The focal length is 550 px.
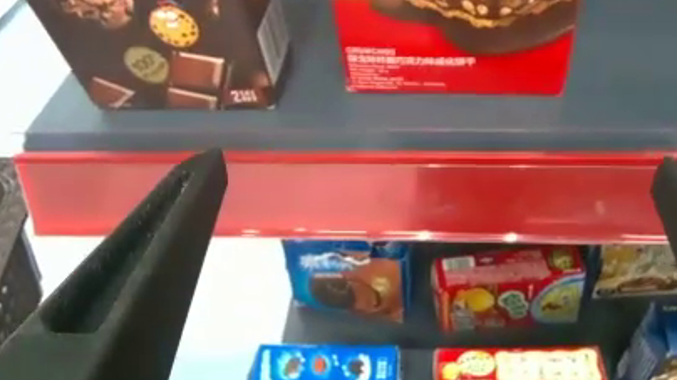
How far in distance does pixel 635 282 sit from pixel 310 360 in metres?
0.330

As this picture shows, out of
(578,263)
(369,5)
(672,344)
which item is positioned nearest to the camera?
(369,5)

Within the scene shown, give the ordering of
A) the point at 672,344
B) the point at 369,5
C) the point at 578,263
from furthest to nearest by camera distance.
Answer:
the point at 578,263
the point at 672,344
the point at 369,5

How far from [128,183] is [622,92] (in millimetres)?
209

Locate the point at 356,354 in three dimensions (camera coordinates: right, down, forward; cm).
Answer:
(1.6, 14.4, 47.6)

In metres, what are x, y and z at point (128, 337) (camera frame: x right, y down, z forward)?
(-0.031, 0.022, 0.084)

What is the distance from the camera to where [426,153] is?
0.215 metres

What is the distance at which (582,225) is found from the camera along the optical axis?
0.212 metres

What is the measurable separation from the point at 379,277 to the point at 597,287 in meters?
0.221

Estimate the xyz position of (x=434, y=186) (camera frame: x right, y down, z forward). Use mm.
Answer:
(39, -1, 217)

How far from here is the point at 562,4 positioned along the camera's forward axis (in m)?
0.187

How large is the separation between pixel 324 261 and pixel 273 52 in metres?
0.337

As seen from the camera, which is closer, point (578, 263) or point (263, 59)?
point (263, 59)

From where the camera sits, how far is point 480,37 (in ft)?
0.656

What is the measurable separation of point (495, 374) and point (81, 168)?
35.3cm

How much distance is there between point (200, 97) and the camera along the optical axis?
24.3 centimetres

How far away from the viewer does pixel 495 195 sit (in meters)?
0.214

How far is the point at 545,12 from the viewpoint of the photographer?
190 mm

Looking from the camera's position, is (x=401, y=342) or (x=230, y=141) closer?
(x=230, y=141)

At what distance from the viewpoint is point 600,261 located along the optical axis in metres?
0.501

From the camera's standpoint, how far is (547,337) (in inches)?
20.36

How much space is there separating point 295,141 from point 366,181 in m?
0.035

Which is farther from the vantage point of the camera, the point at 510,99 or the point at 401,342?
the point at 401,342
